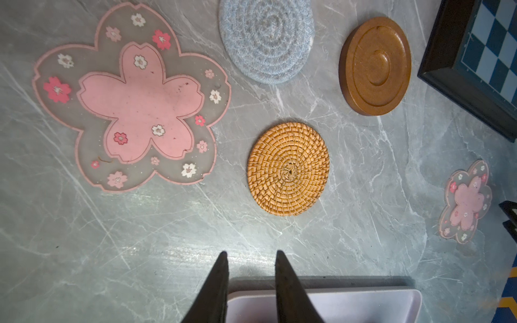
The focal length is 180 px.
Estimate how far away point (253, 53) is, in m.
0.184
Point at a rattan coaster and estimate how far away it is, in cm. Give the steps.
Location: (288, 163)
Endpoints: (286, 215), (290, 122)
Span in pixels = sqrt((290 - 286)^2 + (215 - 122)^2) = 93 px
Actual span: about 10.6 cm
Distance from the camera = focal length * actual span / span in pixels = 180 * 10.6 / 93 = 20.5 cm
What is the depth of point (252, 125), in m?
0.200
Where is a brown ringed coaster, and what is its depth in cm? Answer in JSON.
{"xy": [376, 54], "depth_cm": 22.7}
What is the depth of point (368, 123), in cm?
24.8
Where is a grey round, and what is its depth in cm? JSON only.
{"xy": [266, 29], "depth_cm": 18.4}
